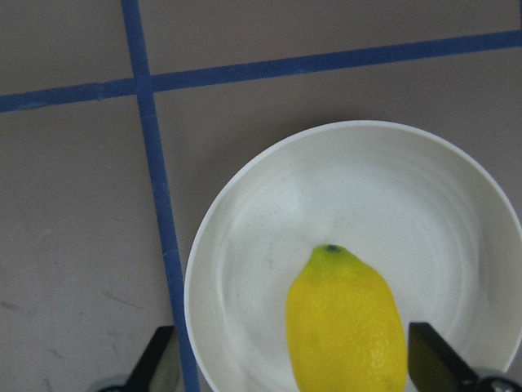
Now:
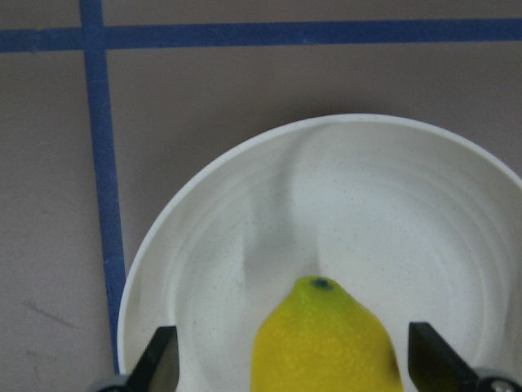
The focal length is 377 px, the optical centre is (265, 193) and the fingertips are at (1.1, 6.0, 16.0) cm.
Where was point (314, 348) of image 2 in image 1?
[332, 290]
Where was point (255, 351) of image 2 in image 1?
[288, 304]
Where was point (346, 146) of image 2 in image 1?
[339, 146]
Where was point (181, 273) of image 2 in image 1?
[224, 257]
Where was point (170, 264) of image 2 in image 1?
[216, 249]
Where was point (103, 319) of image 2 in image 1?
[165, 300]
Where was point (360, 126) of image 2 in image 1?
[348, 130]
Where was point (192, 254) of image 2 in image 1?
[231, 241]
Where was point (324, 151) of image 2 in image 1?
[323, 151]
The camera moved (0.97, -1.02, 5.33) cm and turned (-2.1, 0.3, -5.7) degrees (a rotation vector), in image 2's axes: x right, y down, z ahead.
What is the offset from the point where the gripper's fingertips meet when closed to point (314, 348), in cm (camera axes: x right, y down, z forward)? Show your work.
Match in image 1: (332, 290)
Lens distortion: small
Without the rotation = (332, 290) rotated by (2.1, -0.3, 5.7) degrees = (320, 281)
Disparity in y = 281 − 348 = -67 px
Pixels from centre = 281 − 193 = 88 px
Depth = (focal length × move down − pixels from centre × move ahead) ÷ disparity = (377 × (-1.02) − 88 × 5.33) ÷ (-67) = (-384.54 − 469.04) ÷ (-67) = -853.58 ÷ (-67) = 12.7 cm
Right of the camera = (x − centre x) × depth ÷ focal length = (314 − 265) × 12.7 ÷ 377 = 1.7 cm
Down from the camera = (y − centre y) × depth ÷ focal length = (348 − 193) × 12.7 ÷ 377 = 5.2 cm
From the fingertips = (right, down, depth) − fingertips = (1.7, 5.2, 12.7) − (1.1, 6.0, 16.0) = (0.6, -0.8, -3.3) cm
Between the fingers? maybe
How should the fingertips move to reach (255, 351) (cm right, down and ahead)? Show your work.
Match in image 1: (288, 304)
Lens distortion: small
Without the rotation = (288, 304) rotated by (2.1, -0.3, 5.7) degrees = (275, 291)
Disparity in y = 291 − 351 = -60 px
Pixels from centre = 291 − 193 = 98 px
Depth = (focal length × move down − pixels from centre × move ahead) ÷ disparity = (377 × (-1.02) − 98 × 5.33) ÷ (-60) = (-384.54 − 522.34) ÷ (-60) = -906.88 ÷ (-60) = 15.1 cm
Right of the camera = (x − centre x) × depth ÷ focal length = (255 − 265) × 15.1 ÷ 377 = -0.4 cm
Down from the camera = (y − centre y) × depth ÷ focal length = (351 − 193) × 15.1 ÷ 377 = 6.3 cm
From the fingertips = (right, down, depth) − fingertips = (-0.4, 6.3, 15.1) − (1.1, 6.0, 16.0) = (-1.5, 0.3, -0.9) cm
Between the fingers? yes
